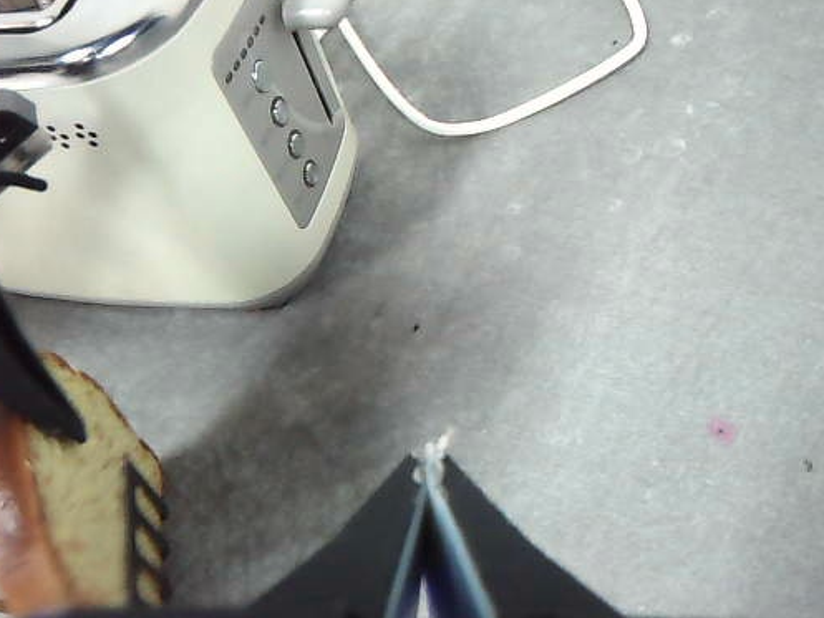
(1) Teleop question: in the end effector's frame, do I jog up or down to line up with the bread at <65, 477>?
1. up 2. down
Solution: 2. down
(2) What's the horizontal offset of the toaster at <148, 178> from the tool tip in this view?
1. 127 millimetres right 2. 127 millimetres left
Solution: 2. 127 millimetres left
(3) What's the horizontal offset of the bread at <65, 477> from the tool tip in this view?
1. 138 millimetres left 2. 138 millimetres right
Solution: 1. 138 millimetres left
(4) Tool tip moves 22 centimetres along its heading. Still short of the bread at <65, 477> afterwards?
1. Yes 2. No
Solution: 2. No
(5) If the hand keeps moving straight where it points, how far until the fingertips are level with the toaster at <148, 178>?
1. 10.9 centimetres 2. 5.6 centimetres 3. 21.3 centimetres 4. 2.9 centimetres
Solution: 3. 21.3 centimetres
